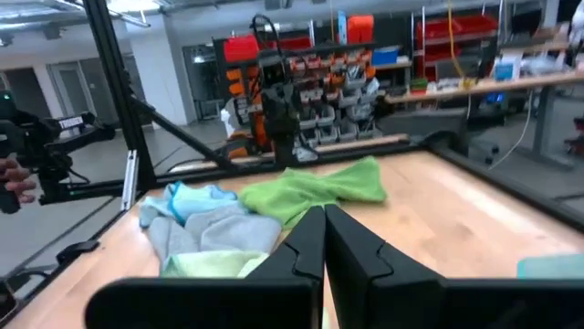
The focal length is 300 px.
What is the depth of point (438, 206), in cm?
48.9
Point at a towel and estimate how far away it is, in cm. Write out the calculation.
Location: (280, 197)
Edges: (251, 210), (379, 172)
Size in pixels = √((379 − 251)² + (210 − 172)²) = 134 px
True size ≈ 23.4 cm
Distance = focal length × true size / size in pixels = 300 × 23.4 / 134 = 52.4 cm
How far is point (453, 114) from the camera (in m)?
1.920
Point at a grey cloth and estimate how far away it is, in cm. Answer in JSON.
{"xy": [224, 228], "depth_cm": 44.7}
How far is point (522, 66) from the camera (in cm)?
242.6
